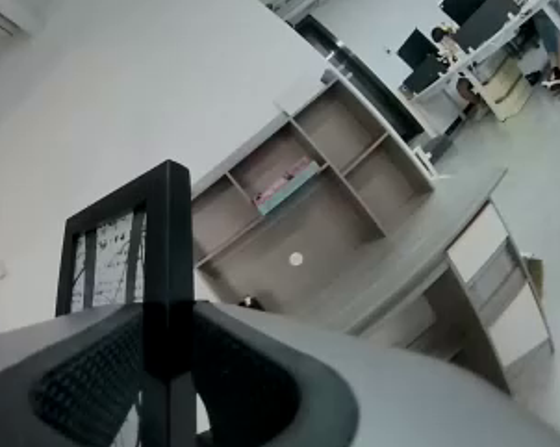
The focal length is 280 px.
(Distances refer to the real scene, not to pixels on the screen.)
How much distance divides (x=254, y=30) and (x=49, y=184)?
1.27 metres

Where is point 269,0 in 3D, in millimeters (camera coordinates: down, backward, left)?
(-2533, -2730, -81)

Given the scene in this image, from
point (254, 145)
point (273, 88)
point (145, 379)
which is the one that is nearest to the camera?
point (145, 379)

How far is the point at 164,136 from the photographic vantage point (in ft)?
3.59

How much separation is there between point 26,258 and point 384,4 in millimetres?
5465

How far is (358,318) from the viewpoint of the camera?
2.606ft

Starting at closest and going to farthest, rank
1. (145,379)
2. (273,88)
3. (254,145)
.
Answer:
(145,379), (254,145), (273,88)

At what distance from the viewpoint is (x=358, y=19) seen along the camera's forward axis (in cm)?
380.9

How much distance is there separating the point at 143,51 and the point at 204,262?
1034 mm

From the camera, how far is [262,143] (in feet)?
3.38

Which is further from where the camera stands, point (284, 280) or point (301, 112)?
point (284, 280)

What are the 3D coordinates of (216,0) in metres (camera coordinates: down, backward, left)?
(-1.066, -1.081, 0.227)

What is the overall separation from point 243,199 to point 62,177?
0.89m

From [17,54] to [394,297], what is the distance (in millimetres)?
2148

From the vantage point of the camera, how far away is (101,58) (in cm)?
102.9

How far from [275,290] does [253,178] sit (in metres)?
0.46

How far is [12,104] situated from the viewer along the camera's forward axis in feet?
3.20

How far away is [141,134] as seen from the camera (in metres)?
1.08

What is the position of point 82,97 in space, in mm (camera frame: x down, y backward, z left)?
(-611, -1031, 930)

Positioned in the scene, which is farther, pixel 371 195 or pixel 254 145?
pixel 371 195

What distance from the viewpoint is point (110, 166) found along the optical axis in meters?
1.07

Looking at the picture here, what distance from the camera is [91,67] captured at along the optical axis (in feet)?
3.37

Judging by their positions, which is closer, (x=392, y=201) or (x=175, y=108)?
(x=175, y=108)
